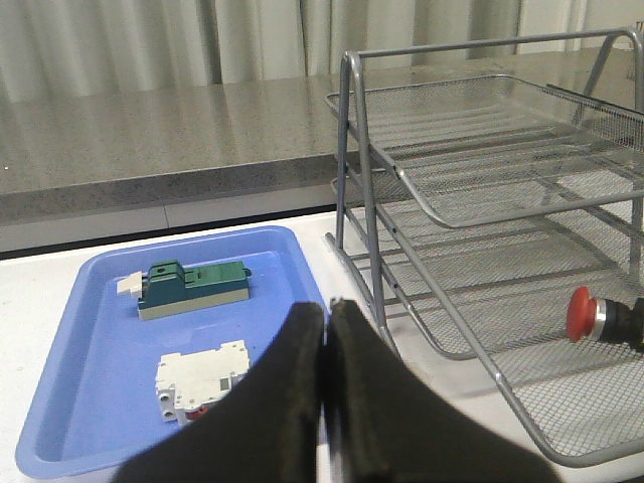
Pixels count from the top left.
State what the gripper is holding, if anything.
nothing visible

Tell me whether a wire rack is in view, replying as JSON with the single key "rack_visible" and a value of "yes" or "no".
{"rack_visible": "yes"}

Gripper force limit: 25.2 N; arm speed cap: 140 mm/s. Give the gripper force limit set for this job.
25.2 N

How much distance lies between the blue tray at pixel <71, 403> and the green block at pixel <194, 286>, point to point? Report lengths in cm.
15.9

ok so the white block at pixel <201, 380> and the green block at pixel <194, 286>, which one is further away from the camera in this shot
green block

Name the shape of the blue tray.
rectangular

